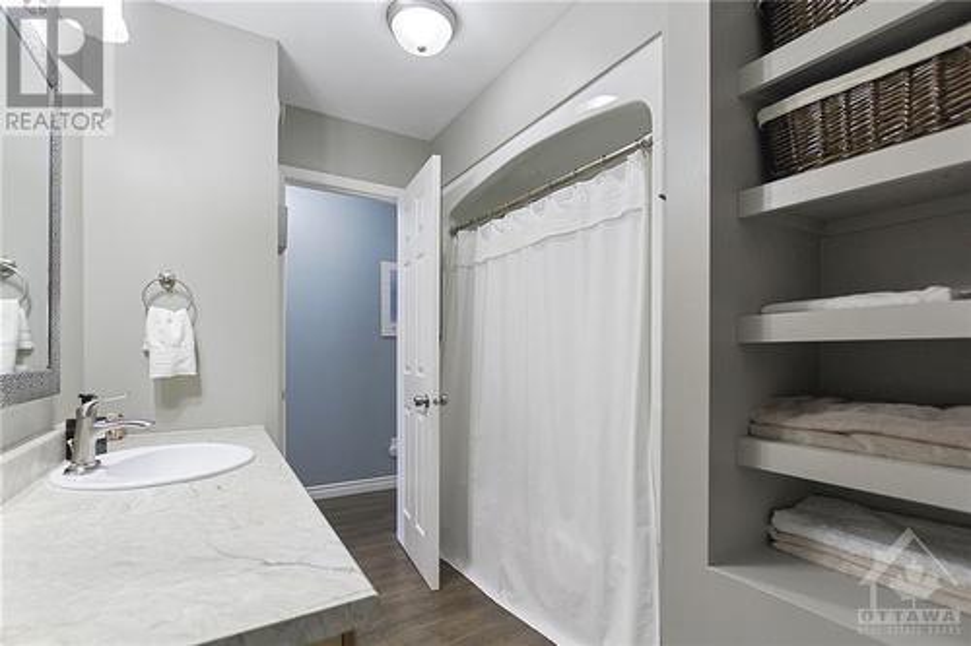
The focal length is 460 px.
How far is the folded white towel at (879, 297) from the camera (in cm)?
84.3
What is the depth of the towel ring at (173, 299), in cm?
178.8
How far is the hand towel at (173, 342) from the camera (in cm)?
171.8
